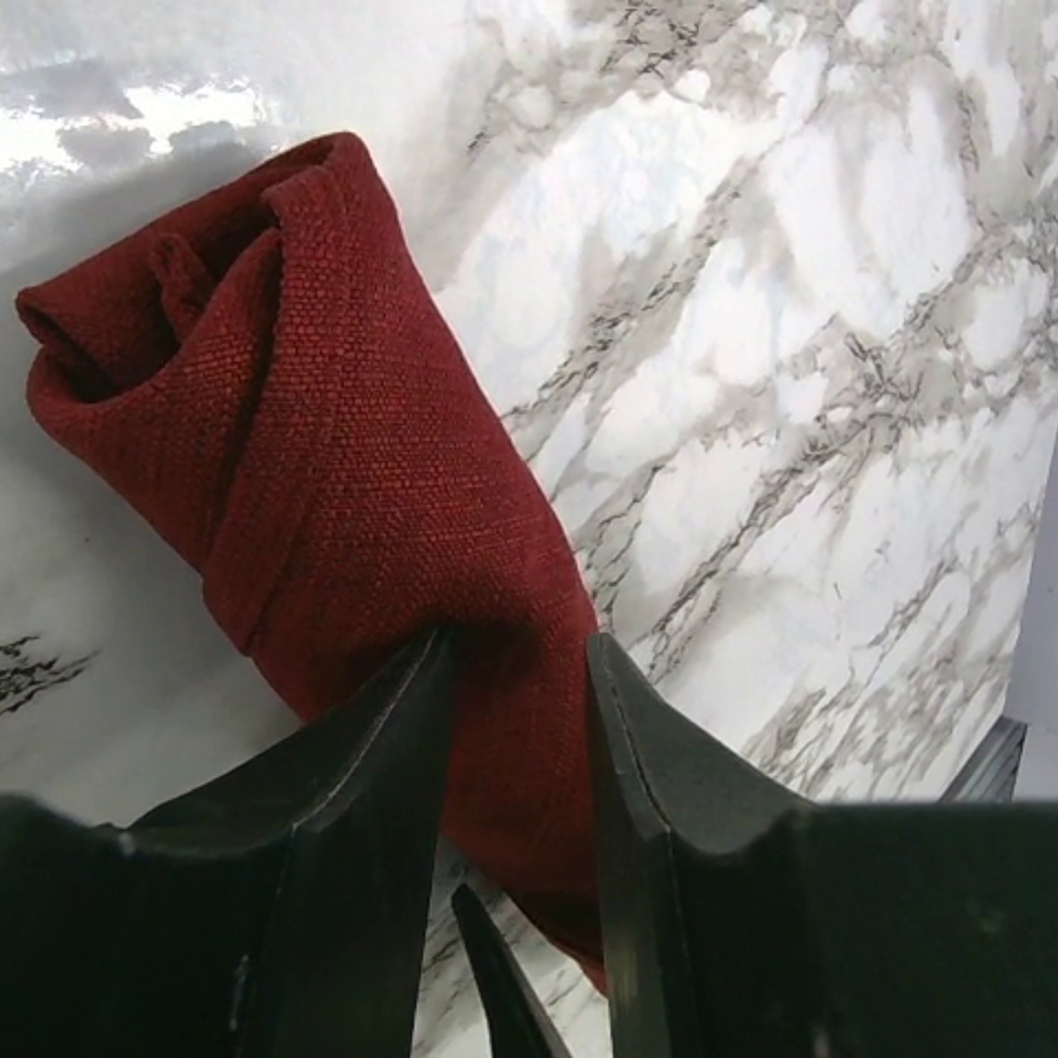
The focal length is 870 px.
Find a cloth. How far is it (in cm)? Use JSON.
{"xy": [250, 364], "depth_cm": 11.4}
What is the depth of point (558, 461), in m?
0.21
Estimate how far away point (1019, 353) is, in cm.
44.5
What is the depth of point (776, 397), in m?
0.27
